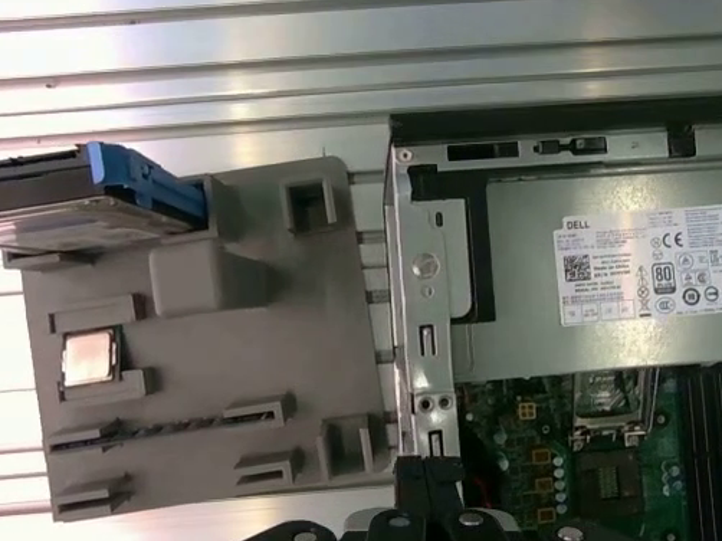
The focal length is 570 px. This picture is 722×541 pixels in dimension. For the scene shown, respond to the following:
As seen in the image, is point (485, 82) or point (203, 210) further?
point (485, 82)

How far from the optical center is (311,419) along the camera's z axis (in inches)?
14.53

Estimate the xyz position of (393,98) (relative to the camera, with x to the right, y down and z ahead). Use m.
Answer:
(0.022, -0.116, 0.381)

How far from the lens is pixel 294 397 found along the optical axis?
0.370m

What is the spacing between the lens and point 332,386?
1.213 feet

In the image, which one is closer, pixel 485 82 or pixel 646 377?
pixel 646 377

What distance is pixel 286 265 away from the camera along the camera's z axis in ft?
1.221

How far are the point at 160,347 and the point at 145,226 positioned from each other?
0.101 metres

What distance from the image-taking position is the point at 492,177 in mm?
214

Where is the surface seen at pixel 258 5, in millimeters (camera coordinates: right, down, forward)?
(-69, -180, 385)

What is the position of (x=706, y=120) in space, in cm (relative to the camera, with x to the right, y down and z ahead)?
(13.1, -5.7, 20.7)

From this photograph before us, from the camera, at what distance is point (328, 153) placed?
381 mm

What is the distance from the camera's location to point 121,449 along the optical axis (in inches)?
14.61

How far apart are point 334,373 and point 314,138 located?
155mm

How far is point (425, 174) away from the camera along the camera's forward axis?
0.687ft

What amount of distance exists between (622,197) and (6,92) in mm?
392

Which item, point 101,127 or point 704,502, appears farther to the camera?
point 101,127

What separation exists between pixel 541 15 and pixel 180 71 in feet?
0.812

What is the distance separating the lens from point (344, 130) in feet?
1.251

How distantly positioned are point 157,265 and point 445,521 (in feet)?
0.541

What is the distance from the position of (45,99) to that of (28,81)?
0.69 inches
